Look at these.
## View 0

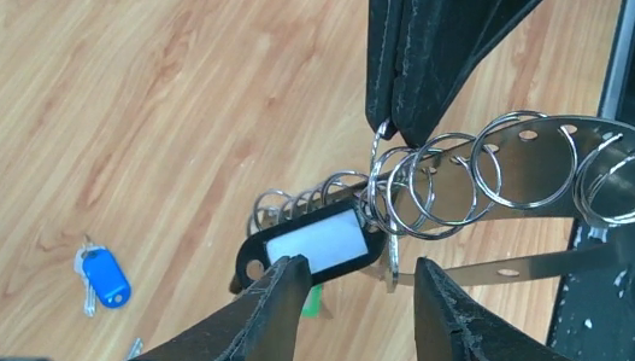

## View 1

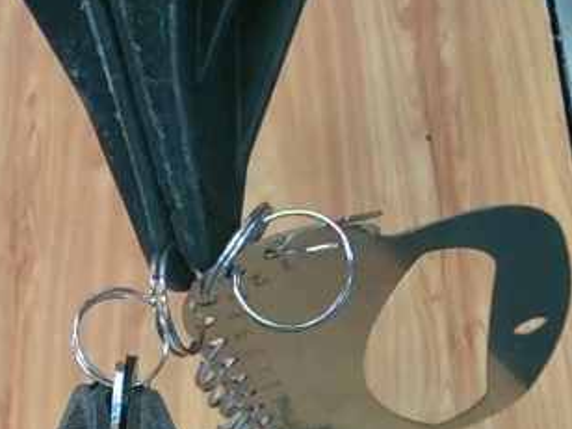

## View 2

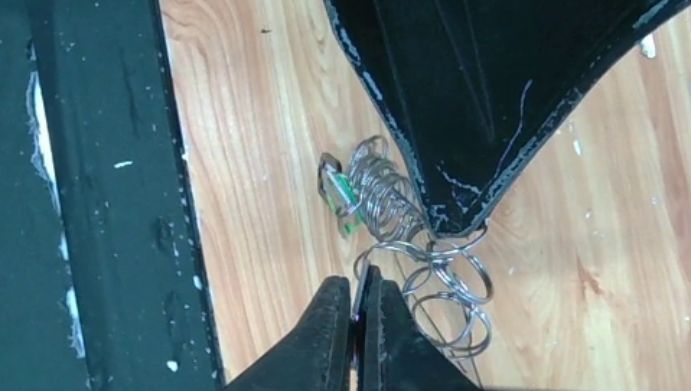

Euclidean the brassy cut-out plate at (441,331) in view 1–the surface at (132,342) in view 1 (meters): 0.191
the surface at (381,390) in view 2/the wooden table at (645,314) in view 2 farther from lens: wooden table at (645,314) in view 2
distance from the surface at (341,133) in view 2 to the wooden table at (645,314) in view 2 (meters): 0.197
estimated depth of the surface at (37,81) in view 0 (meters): 0.484
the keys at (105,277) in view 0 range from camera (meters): 0.387
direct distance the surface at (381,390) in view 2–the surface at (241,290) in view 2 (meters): 0.250
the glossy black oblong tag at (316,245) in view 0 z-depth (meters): 0.159
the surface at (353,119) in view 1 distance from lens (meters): 0.514
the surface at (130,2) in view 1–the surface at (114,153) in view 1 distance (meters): 0.028
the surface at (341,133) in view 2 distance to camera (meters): 0.333
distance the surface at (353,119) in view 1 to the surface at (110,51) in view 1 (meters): 0.373
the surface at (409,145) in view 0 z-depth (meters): 0.131
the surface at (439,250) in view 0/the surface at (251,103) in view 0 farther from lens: surface at (251,103) in view 0
